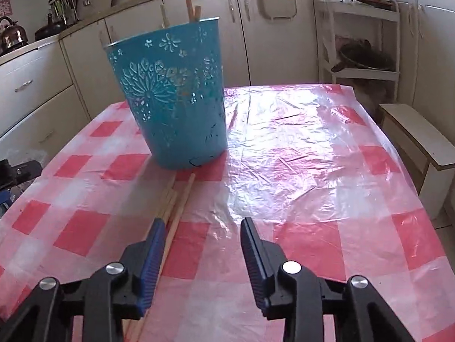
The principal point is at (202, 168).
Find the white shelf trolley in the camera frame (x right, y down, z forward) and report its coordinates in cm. [70.1, -39.6, 72.7]
